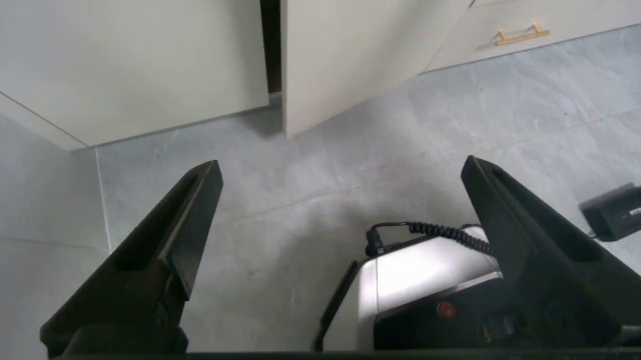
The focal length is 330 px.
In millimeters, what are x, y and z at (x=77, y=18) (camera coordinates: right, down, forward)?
(-296, -204, 396)

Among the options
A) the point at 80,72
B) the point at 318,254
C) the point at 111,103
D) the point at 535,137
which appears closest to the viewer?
the point at 80,72

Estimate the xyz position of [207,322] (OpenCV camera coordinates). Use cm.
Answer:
(-24.6, 30.6, 71.8)

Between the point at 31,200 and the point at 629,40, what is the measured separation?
166.7 centimetres

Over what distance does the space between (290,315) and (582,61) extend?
1169mm

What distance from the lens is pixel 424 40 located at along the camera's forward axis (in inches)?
25.74

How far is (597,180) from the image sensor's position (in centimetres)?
91.8

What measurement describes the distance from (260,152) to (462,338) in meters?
0.598

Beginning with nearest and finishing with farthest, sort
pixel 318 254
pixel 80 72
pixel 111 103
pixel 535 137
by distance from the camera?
pixel 80 72, pixel 111 103, pixel 318 254, pixel 535 137

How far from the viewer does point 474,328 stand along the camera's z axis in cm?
54.5

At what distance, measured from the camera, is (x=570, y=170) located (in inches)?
36.19

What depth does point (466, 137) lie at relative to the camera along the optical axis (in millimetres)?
916

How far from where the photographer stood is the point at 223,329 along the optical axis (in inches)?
28.24

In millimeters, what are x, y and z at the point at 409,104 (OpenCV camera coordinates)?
(256, -228, 925)

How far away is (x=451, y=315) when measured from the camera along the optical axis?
0.558 metres

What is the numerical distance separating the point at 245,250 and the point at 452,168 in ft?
1.913

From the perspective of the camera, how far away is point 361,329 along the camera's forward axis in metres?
0.548

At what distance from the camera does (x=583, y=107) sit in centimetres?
97.8

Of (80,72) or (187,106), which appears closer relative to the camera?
(80,72)

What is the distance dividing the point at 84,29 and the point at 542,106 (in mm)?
1116

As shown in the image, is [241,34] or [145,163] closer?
[241,34]

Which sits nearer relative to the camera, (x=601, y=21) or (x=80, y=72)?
(x=80, y=72)

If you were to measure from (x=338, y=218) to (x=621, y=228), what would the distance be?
0.738 meters
